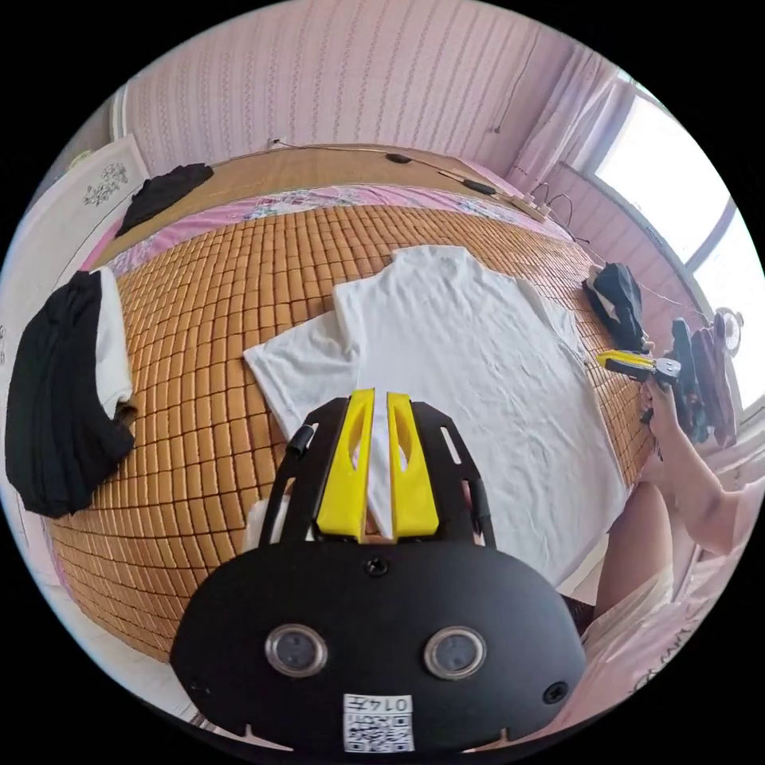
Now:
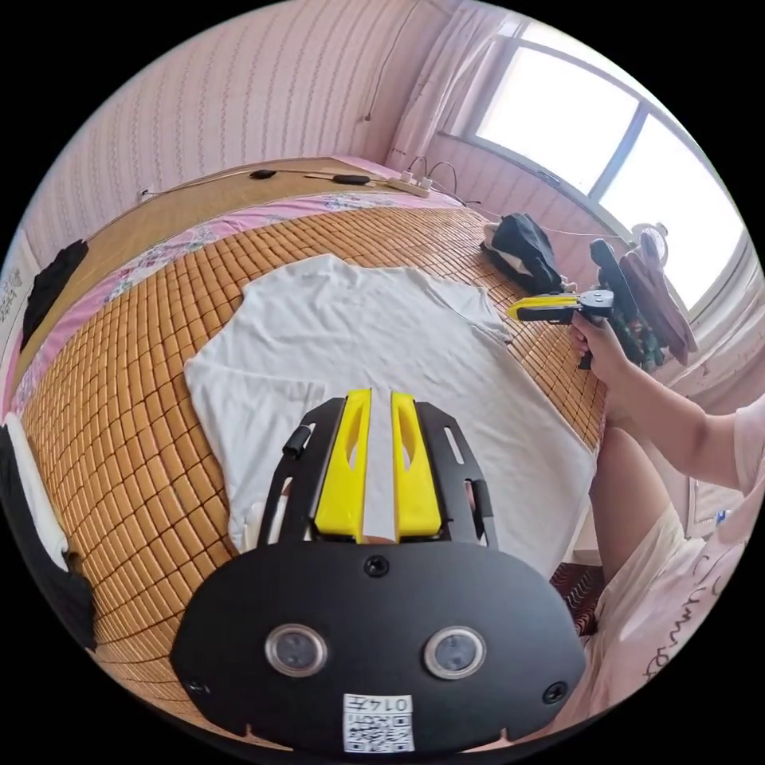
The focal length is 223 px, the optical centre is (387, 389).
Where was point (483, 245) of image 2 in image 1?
[585, 283]
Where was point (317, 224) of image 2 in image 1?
[452, 220]
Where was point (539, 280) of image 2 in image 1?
[625, 329]
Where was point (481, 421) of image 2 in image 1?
[554, 417]
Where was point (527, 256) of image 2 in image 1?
[620, 305]
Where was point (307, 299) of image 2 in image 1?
[443, 278]
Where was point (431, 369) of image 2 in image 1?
[528, 363]
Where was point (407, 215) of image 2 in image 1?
[526, 235]
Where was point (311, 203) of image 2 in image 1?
[446, 199]
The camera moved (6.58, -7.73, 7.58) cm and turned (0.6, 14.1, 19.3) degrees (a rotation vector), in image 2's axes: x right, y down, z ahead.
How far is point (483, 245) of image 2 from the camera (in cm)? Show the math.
Match in image 1: (585, 283)
Lens distortion: too large to triangulate
Depth by eye ≈ 59.7 cm
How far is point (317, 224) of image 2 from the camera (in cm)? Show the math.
Match in image 1: (452, 220)
Lens distortion: too large to triangulate
Depth by eye ≈ 46.5 cm
